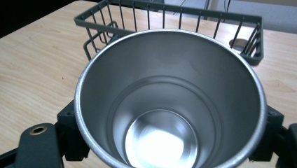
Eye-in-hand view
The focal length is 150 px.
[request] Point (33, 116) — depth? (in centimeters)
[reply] 23.0 cm
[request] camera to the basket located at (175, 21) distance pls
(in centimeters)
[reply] 40.3 cm
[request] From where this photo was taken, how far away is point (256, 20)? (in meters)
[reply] 0.186 m
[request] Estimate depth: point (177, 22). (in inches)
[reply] 15.7 in
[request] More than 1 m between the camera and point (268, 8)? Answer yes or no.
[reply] Yes
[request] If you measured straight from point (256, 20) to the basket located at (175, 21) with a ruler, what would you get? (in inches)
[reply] 9.5 in
